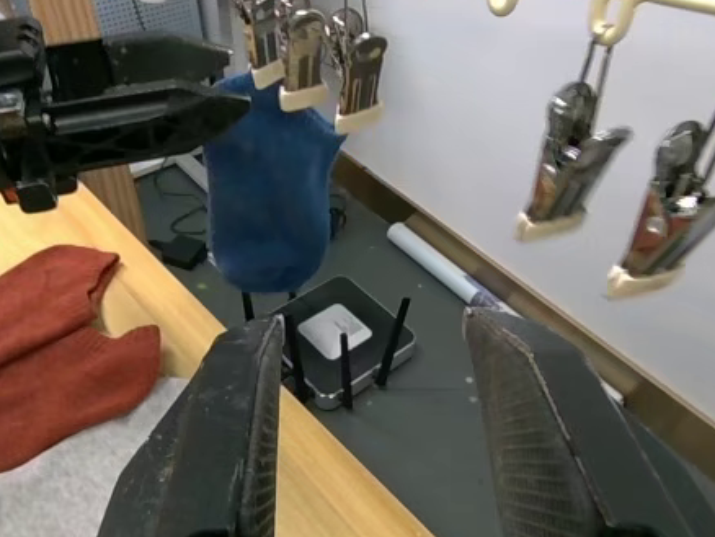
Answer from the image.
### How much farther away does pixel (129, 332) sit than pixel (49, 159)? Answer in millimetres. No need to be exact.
183

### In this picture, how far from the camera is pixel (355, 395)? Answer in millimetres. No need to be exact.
1132

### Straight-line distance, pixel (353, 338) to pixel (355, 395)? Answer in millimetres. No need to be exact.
101

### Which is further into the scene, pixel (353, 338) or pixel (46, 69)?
pixel (353, 338)

